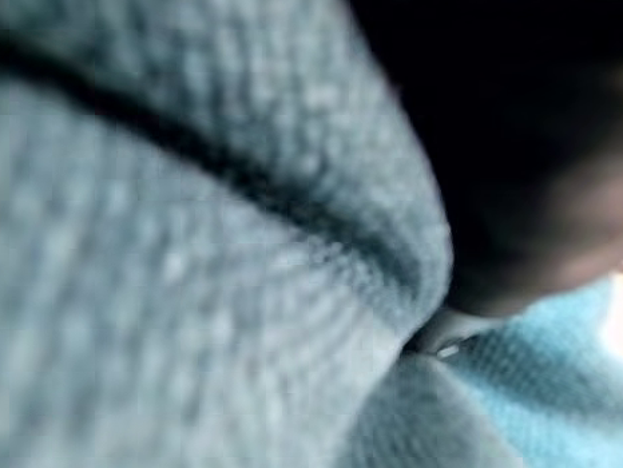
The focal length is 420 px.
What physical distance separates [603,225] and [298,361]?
0.058m

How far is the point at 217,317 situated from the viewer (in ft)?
0.179

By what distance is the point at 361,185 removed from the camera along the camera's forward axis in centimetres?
7.0

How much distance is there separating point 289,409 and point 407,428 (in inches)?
0.86

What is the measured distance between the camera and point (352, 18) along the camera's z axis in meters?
0.066

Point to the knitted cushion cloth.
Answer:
(123, 346)

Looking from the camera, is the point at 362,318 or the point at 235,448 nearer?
the point at 235,448

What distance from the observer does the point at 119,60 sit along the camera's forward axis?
0.166 ft

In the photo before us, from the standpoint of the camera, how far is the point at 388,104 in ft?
0.217

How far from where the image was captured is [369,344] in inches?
3.01

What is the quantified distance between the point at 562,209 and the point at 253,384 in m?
0.059

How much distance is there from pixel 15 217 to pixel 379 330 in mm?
57

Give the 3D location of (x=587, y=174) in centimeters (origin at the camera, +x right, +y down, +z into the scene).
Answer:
(4.3, -0.9, 6.3)

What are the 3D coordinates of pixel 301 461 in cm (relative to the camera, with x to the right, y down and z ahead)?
(-0.2, 3.5, 6.0)

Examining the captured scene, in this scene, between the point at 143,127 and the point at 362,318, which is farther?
the point at 362,318

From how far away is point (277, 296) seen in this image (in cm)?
6.4

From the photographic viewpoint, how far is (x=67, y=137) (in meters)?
0.050
